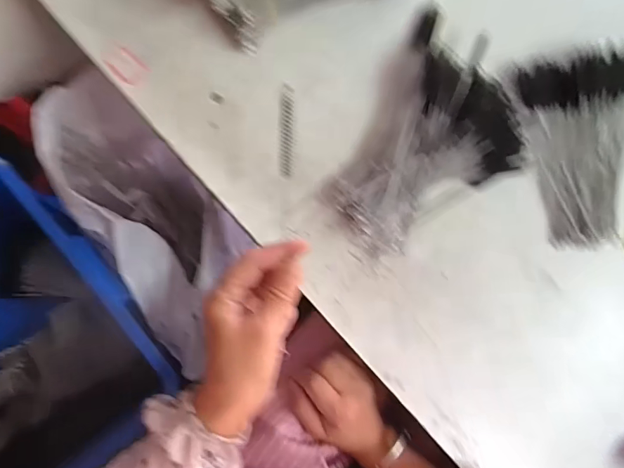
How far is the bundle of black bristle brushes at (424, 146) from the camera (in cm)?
42.1
